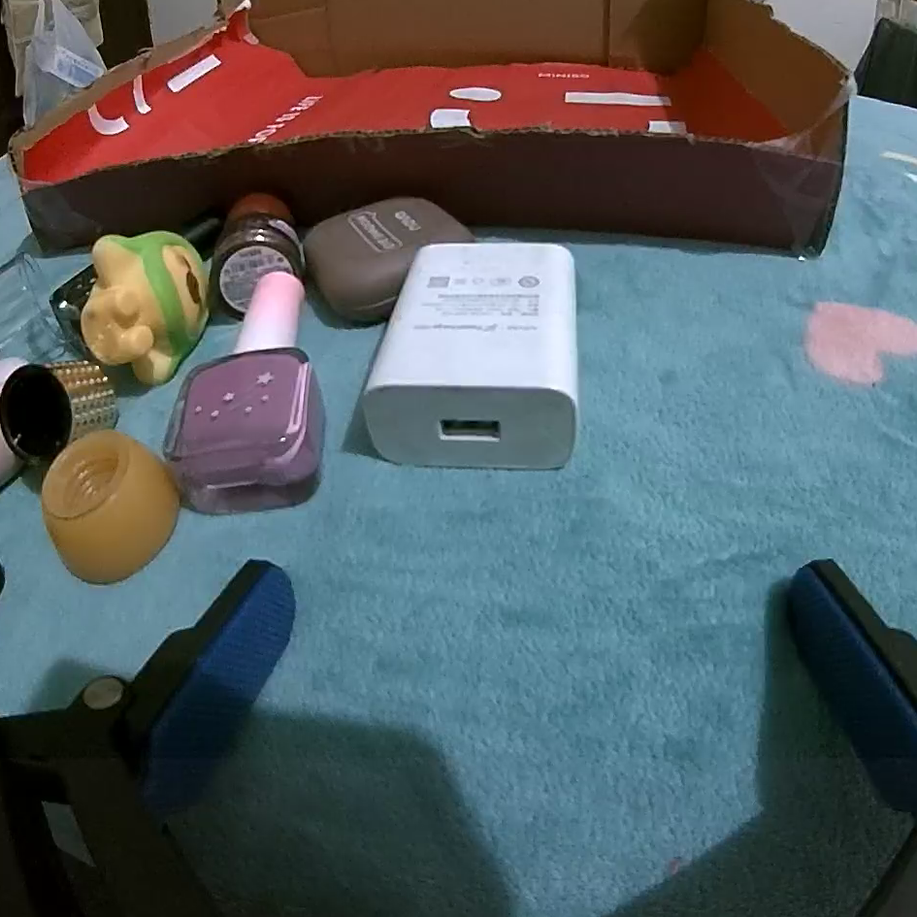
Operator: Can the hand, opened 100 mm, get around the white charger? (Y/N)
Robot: Y.
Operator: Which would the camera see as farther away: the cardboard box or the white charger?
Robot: The cardboard box is more distant.
